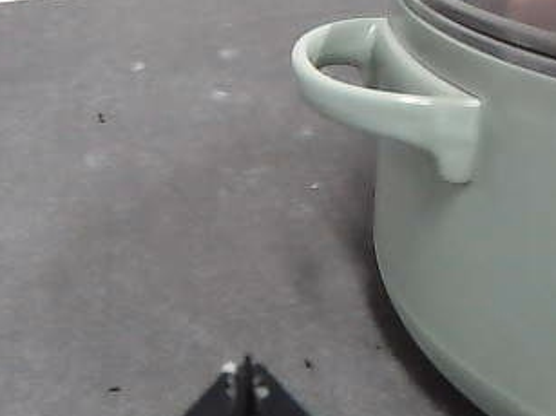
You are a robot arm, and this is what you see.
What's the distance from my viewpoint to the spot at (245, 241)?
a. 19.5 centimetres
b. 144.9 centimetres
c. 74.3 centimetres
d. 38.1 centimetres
d. 38.1 centimetres
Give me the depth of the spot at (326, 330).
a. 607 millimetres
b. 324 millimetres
b. 324 millimetres
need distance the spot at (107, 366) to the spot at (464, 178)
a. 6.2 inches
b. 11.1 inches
a. 6.2 inches
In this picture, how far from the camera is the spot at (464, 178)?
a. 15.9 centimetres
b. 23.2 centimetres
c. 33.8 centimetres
b. 23.2 centimetres
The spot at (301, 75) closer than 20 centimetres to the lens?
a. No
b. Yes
a. No
